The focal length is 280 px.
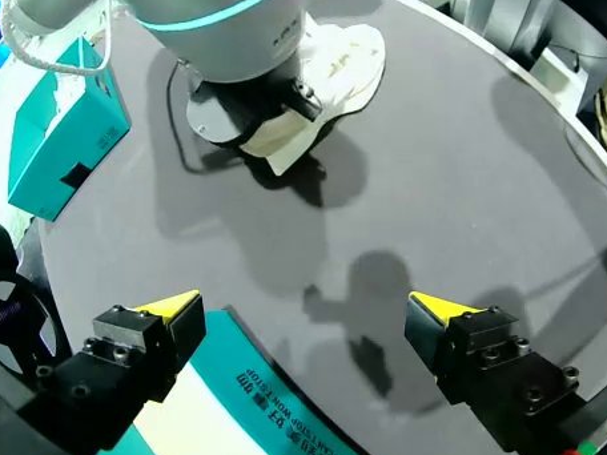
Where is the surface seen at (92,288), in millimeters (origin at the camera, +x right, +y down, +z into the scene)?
(-377, 120, 394)

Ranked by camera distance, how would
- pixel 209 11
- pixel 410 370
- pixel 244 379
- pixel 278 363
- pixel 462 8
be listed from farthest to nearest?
pixel 462 8, pixel 278 363, pixel 410 370, pixel 244 379, pixel 209 11

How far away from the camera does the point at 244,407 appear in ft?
0.677

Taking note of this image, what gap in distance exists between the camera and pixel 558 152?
1.000 feet

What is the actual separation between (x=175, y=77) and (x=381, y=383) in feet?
2.063

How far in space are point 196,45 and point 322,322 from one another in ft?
0.990

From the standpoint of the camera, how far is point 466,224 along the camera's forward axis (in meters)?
0.316

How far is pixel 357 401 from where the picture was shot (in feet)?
0.957

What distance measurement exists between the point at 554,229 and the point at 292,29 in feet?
1.363

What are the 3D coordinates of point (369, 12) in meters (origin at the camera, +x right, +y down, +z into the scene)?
(0.129, -0.427, 0.433)

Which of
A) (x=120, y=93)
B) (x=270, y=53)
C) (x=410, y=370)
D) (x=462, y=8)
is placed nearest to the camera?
(x=270, y=53)

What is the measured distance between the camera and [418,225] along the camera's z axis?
328 millimetres

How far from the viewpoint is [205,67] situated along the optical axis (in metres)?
0.143

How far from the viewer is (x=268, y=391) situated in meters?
0.261

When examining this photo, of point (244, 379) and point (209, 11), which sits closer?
point (209, 11)

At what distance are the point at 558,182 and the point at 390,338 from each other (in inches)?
13.62

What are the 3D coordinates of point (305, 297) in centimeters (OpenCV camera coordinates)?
(0.2, 8.4, 33.3)

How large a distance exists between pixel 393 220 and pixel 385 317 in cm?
11.9

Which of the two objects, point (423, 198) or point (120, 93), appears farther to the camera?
point (120, 93)

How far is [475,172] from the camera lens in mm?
327

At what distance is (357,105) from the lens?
1.216ft

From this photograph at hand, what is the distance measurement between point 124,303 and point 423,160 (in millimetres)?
498
